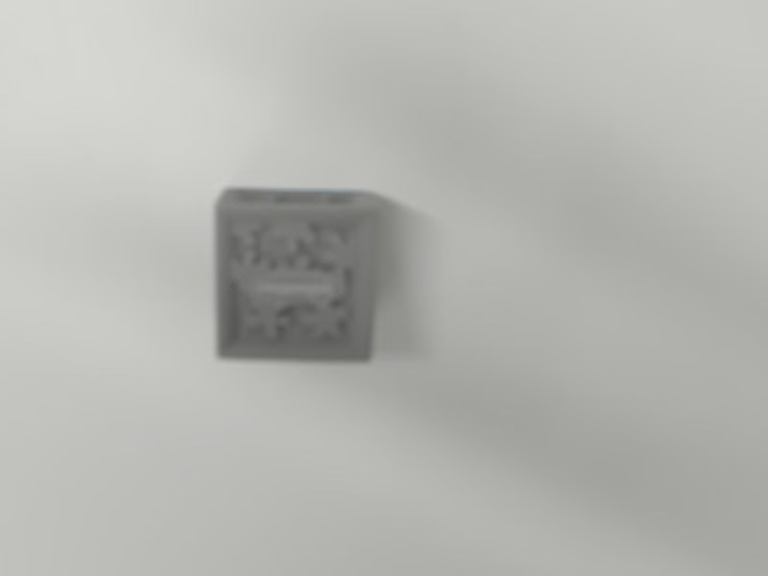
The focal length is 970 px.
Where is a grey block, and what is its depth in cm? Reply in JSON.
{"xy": [294, 250], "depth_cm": 33.0}
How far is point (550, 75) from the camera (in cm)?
36.4
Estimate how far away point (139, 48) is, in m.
0.364
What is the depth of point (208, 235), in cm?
38.2
